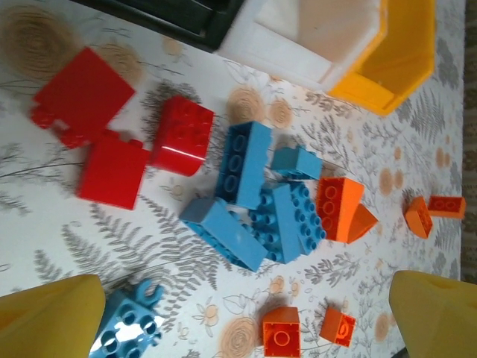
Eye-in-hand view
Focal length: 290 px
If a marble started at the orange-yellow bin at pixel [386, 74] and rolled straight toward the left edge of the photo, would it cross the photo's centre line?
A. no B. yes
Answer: B.
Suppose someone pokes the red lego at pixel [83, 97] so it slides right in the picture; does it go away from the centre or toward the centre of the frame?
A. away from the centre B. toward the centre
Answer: B.
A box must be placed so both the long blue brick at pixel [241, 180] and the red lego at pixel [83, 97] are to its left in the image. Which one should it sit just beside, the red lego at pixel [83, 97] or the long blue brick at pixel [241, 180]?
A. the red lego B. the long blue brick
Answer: B.
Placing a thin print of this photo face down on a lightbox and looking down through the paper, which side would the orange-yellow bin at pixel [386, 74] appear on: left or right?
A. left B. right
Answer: A.
